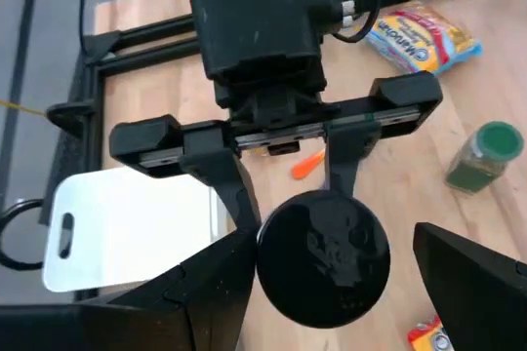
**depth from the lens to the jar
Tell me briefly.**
Close to 31.5 centimetres.

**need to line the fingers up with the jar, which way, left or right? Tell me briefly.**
Confirmed: right.

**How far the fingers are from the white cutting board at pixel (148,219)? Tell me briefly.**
My estimate: 33.1 centimetres.

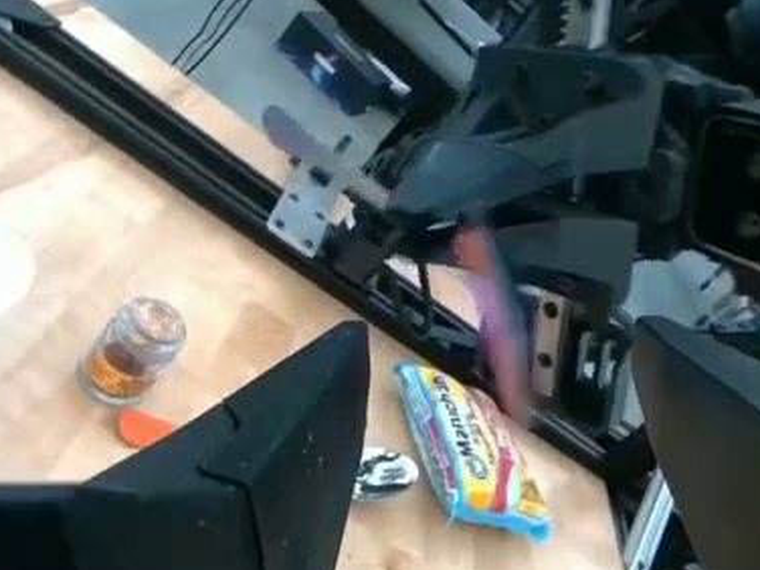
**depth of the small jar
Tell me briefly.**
Close to 35.4 centimetres.

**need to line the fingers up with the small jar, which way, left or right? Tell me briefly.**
Confirmed: left.

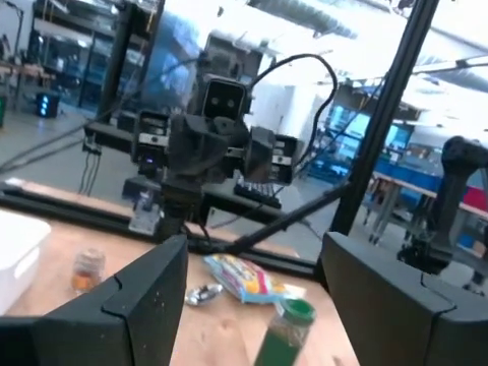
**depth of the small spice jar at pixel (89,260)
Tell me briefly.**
Close to 44.8 centimetres.

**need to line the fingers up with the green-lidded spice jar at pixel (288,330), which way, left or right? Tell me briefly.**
Confirmed: right.

